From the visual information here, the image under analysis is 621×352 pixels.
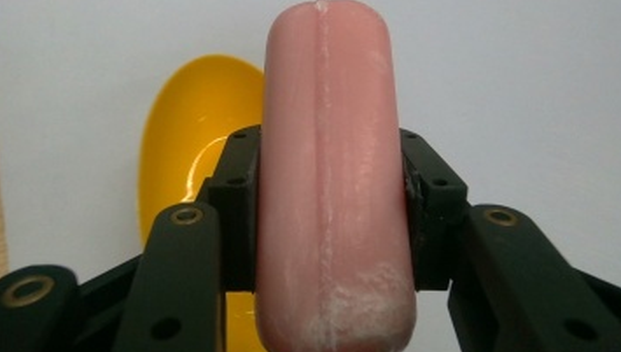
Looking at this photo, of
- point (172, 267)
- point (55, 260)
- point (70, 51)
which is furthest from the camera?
point (70, 51)

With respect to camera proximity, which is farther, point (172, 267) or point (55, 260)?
point (55, 260)

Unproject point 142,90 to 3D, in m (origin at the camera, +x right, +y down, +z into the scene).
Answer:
(-0.096, -0.049, 0.211)

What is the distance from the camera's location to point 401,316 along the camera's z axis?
0.075 meters

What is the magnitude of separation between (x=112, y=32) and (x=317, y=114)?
0.193 meters

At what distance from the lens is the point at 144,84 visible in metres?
0.212

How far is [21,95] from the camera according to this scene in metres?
0.200

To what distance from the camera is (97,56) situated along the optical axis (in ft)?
0.699

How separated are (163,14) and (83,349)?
219 millimetres

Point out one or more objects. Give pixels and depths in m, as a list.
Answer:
- glossy yellow oval plastic dish (193, 140): 0.171 m

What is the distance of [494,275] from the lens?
0.064 meters

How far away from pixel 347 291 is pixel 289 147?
0.108ft

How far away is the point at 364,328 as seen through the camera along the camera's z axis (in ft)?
0.241

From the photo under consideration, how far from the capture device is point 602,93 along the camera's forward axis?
0.838 feet

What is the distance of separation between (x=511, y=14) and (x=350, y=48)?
0.237 m

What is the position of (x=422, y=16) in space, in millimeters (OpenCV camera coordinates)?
(76, -108, 257)

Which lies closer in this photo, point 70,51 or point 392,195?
point 392,195

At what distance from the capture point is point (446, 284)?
0.087 m
